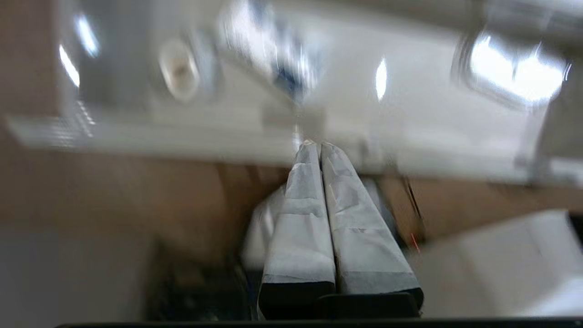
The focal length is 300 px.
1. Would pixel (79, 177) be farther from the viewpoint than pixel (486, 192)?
no
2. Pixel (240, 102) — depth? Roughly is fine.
About 581 millimeters from the camera.
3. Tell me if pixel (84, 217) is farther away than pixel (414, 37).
yes
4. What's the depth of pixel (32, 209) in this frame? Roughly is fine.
Its depth is about 882 millimeters.
